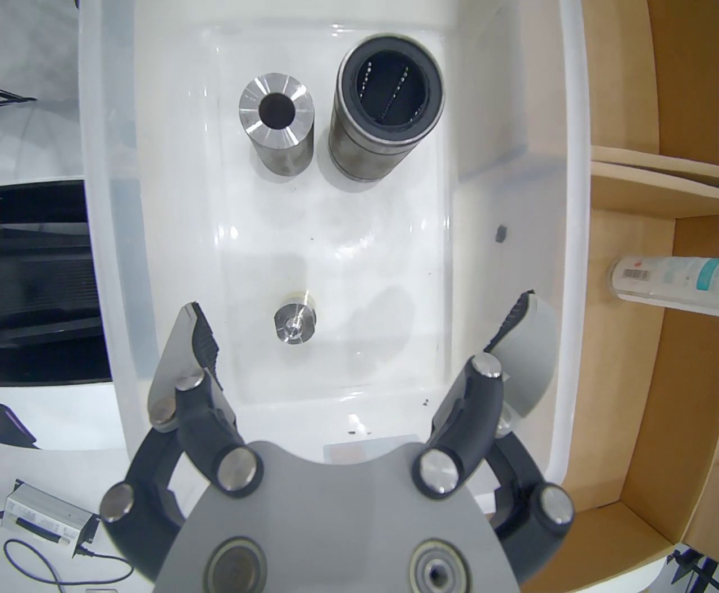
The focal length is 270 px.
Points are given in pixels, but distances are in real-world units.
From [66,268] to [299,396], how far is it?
50.4 centimetres

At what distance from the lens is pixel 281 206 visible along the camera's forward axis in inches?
7.34

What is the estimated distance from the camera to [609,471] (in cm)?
25.4

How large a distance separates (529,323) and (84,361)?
0.64 metres

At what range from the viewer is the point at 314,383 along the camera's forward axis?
207mm

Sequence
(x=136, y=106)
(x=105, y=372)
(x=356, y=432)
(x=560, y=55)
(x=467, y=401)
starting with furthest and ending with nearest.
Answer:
(x=105, y=372) > (x=356, y=432) > (x=136, y=106) > (x=560, y=55) > (x=467, y=401)

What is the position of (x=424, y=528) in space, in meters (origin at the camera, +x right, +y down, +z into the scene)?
(0.014, 0.047, 0.049)

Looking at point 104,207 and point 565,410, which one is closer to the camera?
point 104,207

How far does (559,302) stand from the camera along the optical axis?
0.381 feet

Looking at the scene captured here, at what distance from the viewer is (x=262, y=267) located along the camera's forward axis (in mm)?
190

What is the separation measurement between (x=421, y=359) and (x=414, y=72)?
0.19 m

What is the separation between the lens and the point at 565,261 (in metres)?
0.11

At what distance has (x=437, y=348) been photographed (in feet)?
0.70

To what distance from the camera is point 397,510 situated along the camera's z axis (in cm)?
5.1

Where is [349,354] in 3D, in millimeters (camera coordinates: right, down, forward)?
(-2, 54, 207)

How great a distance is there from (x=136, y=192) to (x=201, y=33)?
11.4 centimetres

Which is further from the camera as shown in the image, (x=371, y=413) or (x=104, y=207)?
(x=371, y=413)
